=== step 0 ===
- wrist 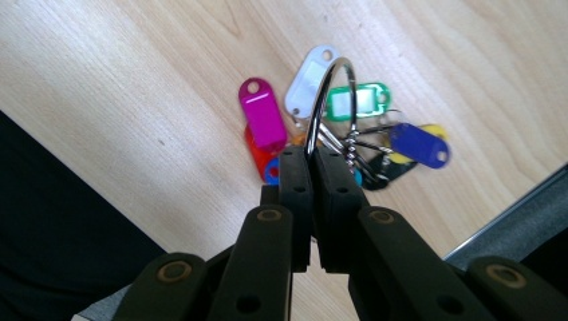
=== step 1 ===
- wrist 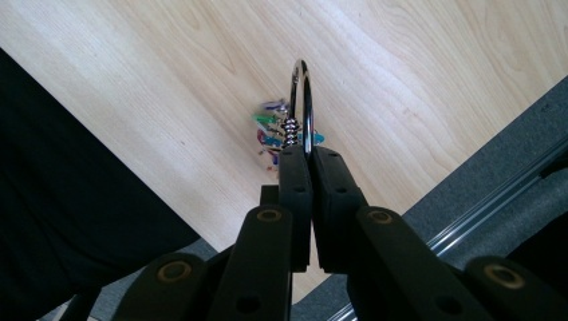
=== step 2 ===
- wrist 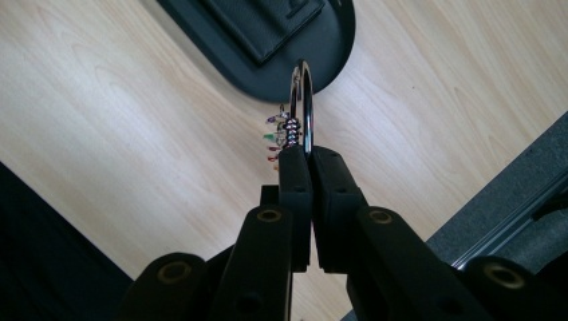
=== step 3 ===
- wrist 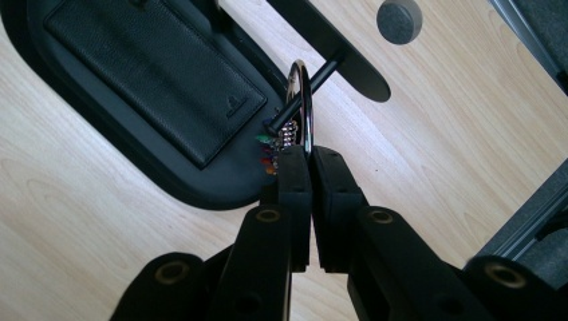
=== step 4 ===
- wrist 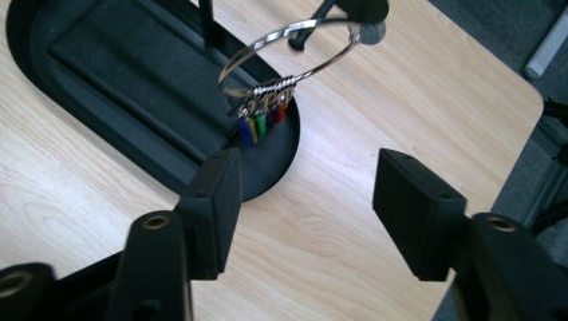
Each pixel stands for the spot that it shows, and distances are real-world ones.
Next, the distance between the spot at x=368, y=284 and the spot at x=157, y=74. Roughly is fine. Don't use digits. Thirty-one centimetres.
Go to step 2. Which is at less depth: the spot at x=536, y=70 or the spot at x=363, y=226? The spot at x=363, y=226.
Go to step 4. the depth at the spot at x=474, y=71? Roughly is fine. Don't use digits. Thirty-seven centimetres.
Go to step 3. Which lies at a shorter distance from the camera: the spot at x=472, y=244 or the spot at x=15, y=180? The spot at x=15, y=180.
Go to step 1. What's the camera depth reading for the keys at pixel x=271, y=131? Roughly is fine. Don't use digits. Twenty-eight centimetres.
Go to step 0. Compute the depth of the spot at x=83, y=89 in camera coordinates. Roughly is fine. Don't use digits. Seventeen centimetres.
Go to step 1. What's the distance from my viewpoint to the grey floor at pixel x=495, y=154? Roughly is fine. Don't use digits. One hundred seven centimetres.
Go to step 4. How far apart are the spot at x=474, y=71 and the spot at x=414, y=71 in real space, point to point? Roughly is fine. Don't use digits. Nine centimetres.
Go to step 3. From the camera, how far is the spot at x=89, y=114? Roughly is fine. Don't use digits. Twenty-eight centimetres.
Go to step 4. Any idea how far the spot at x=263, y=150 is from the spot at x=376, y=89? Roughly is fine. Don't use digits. Fifteen centimetres.
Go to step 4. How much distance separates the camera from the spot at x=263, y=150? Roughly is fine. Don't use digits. Thirty-one centimetres.
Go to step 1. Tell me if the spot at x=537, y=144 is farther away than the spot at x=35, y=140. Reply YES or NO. YES.
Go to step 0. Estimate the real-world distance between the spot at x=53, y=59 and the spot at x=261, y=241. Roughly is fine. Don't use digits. Eighteen centimetres.
